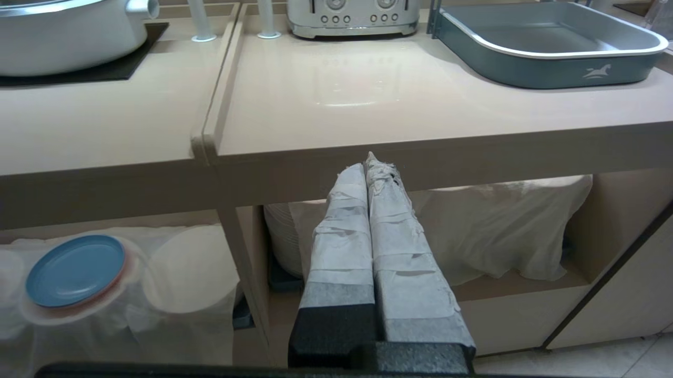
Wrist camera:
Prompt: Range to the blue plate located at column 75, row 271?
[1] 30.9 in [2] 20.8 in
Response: 1

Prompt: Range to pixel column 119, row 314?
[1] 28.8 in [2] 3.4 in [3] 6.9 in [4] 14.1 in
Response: 1

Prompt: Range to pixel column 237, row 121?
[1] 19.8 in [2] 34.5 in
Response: 1

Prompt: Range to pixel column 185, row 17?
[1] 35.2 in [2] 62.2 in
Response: 1

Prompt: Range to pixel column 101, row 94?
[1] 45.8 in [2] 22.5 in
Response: 2

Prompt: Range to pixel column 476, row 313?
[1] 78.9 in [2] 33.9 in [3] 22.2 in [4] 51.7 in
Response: 2

